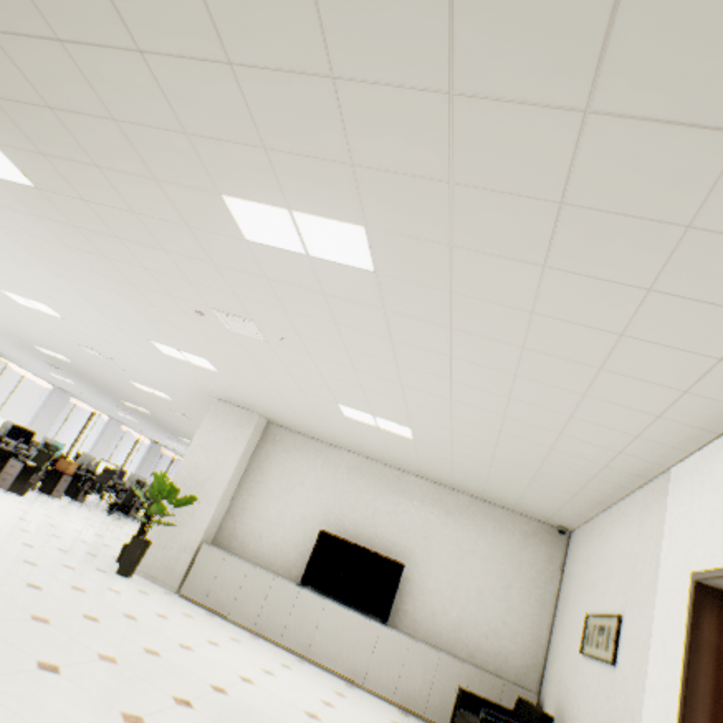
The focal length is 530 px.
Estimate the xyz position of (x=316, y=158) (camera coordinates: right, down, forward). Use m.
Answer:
(-0.23, -1.03, 2.57)

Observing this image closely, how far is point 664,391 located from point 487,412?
1.82 metres

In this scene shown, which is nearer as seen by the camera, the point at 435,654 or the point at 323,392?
the point at 323,392

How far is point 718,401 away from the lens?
329cm

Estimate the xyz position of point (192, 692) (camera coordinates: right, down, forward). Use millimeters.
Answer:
(-1406, 2712, 4787)

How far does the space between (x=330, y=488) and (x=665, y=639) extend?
611 centimetres

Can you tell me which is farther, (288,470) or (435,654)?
(288,470)

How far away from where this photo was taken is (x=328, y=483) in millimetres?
9430

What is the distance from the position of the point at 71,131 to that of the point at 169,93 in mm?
1113

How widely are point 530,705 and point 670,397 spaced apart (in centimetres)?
464

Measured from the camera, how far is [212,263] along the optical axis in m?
4.29

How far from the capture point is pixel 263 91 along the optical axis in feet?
7.46

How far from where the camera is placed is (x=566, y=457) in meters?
5.37

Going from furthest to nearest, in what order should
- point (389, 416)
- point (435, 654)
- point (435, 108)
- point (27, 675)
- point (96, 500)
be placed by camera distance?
point (96, 500), point (435, 654), point (389, 416), point (27, 675), point (435, 108)

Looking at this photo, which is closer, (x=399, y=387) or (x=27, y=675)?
(x=27, y=675)

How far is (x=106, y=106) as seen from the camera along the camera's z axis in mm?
2825

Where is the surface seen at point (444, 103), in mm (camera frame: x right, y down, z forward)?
(326, -1021, 1976)

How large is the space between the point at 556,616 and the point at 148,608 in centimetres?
556

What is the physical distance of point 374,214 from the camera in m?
2.83

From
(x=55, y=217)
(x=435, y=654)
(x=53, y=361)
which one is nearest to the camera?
(x=55, y=217)

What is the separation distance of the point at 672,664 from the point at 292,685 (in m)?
4.21

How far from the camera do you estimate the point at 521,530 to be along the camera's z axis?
8.71m

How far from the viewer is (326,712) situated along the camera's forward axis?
5969 mm
